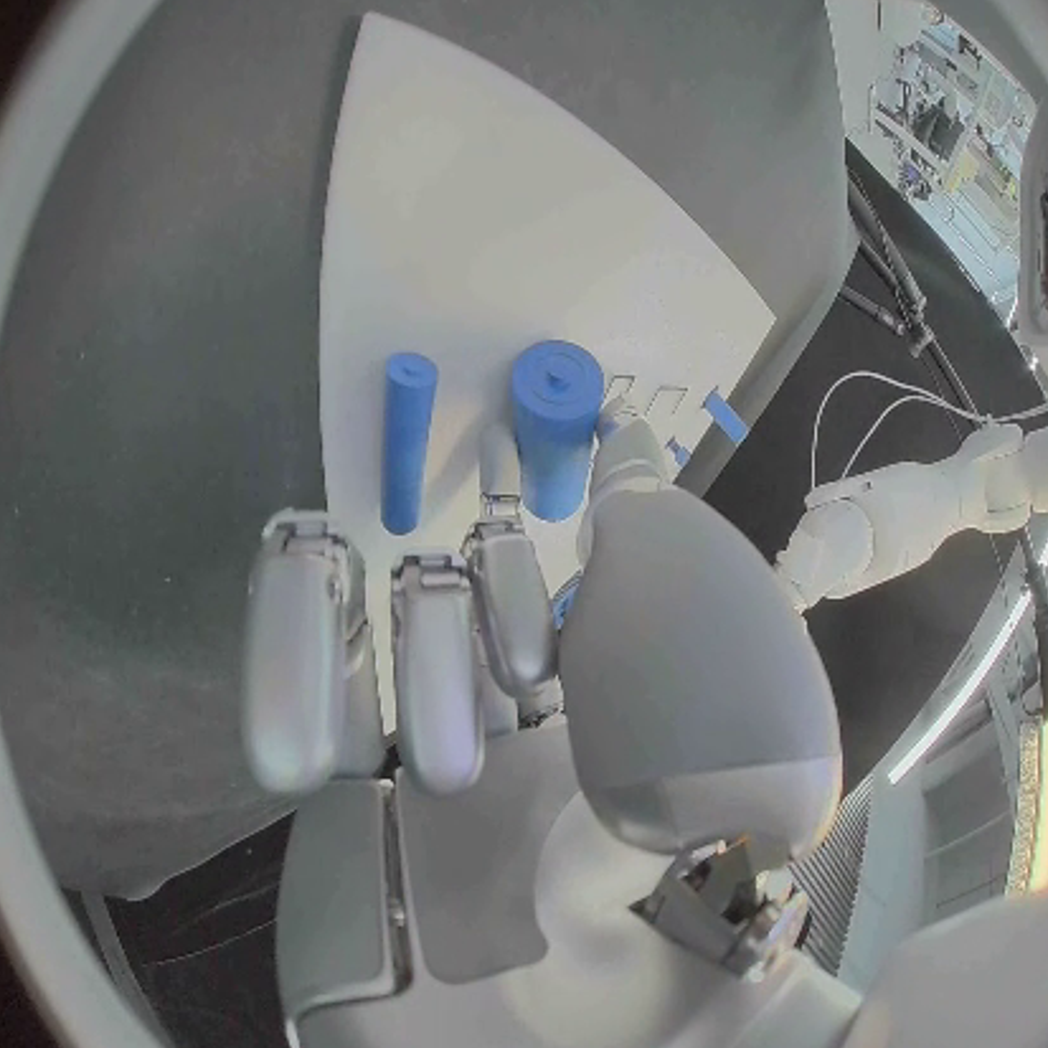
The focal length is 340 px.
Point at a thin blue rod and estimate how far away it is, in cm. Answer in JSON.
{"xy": [407, 440], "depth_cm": 8.8}
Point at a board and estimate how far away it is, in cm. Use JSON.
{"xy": [483, 219], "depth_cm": 7.5}
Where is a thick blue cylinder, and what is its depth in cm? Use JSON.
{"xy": [551, 422], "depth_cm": 11.1}
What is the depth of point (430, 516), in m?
0.14
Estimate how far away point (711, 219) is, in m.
0.14
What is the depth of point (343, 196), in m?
0.05
